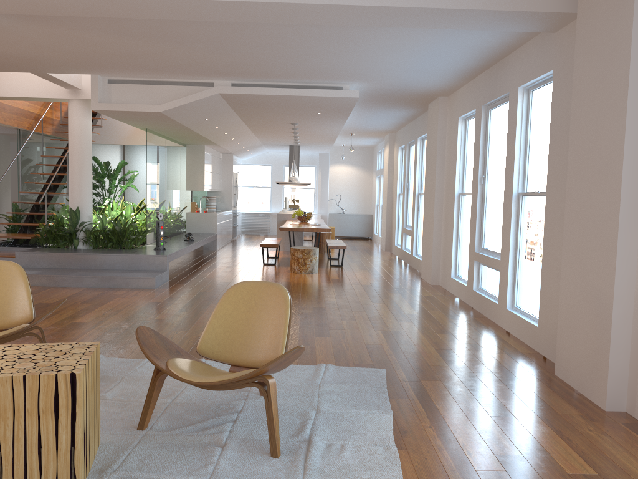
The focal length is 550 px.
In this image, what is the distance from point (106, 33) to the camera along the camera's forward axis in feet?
16.9

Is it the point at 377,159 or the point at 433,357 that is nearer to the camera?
the point at 433,357

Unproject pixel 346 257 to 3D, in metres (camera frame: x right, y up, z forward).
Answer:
(0.57, -0.37, 11.41)

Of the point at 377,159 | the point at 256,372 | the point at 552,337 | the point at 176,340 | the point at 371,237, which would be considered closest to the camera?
the point at 256,372

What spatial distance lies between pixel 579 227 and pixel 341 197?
1265 cm

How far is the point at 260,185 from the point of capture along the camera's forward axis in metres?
17.2

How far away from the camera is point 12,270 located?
13.0 ft

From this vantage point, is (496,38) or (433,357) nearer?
(433,357)

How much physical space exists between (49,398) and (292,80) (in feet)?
18.2

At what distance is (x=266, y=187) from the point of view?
17113 mm

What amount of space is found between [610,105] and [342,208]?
1305 centimetres

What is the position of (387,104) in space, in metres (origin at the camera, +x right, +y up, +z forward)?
(1.07, 2.11, 8.66)

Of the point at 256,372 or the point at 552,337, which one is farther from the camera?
the point at 552,337

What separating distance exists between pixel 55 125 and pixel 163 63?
5634 mm

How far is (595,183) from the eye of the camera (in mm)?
3550

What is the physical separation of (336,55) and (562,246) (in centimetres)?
296

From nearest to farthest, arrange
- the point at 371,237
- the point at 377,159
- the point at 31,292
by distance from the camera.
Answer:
the point at 31,292, the point at 377,159, the point at 371,237

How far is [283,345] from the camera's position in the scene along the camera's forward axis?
3046 mm

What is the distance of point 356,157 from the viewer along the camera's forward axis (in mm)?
16486

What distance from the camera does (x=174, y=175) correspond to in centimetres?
1087

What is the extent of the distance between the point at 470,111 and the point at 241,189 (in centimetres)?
1044

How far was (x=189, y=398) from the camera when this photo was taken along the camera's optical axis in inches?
133

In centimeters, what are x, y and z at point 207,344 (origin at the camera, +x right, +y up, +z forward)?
(-64, -61, 319)
